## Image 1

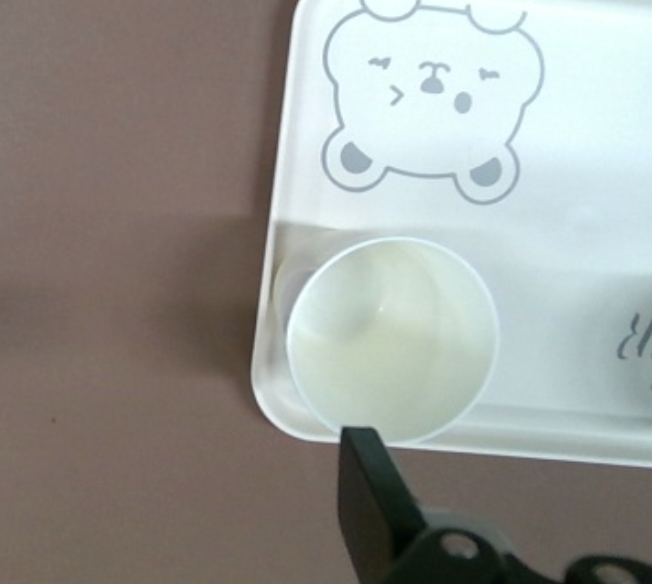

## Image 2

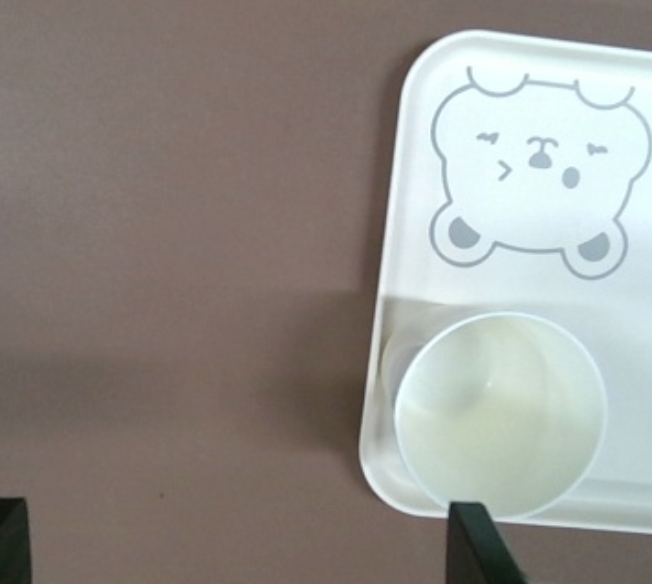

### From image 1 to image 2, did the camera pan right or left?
left

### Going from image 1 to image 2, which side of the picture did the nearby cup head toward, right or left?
right

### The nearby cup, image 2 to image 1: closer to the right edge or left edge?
left edge

